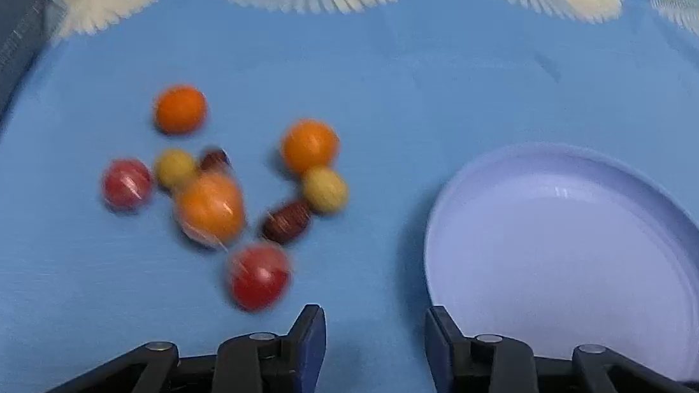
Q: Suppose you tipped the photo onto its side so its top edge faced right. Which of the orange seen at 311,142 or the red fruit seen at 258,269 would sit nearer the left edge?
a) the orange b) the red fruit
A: b)
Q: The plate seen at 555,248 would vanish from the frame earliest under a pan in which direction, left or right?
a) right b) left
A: b)
